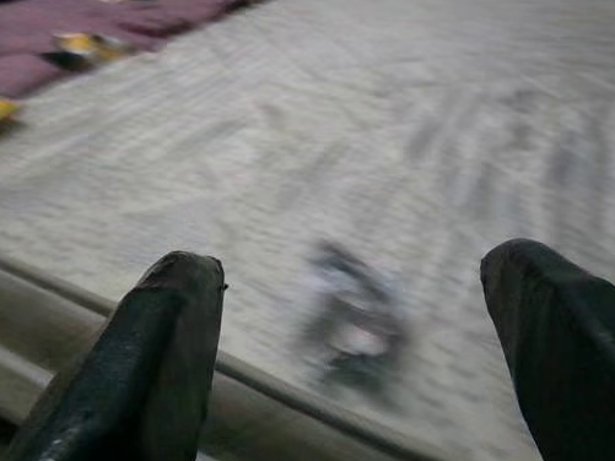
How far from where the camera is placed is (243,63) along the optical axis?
29.56 inches

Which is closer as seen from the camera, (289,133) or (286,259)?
(286,259)

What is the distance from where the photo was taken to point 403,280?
0.367m

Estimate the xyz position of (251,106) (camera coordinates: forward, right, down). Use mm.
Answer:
(627, -70, -156)

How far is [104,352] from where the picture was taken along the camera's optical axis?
0.209 feet

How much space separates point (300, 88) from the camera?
669 mm

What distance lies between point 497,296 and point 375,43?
792 mm

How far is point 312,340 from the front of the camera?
1.066ft

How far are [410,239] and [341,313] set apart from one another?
0.103 metres

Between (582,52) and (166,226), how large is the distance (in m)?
0.745

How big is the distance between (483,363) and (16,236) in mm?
380

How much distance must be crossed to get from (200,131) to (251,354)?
0.328m

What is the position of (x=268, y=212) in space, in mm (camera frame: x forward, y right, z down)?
(441, -34, -15)

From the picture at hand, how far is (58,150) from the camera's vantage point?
21.40 inches

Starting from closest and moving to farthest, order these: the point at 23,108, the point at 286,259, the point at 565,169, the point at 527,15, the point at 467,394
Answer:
1. the point at 467,394
2. the point at 286,259
3. the point at 565,169
4. the point at 23,108
5. the point at 527,15

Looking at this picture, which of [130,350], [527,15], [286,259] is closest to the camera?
[130,350]

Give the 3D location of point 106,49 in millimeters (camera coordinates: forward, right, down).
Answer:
(763, -304, -274)

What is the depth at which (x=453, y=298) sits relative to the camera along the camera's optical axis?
0.351m

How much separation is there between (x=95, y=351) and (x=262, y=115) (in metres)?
0.561

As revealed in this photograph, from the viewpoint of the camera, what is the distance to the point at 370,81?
2.252 ft

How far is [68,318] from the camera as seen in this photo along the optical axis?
1.186 ft

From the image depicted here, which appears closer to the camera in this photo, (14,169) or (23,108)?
(14,169)

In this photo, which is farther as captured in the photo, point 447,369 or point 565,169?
point 565,169
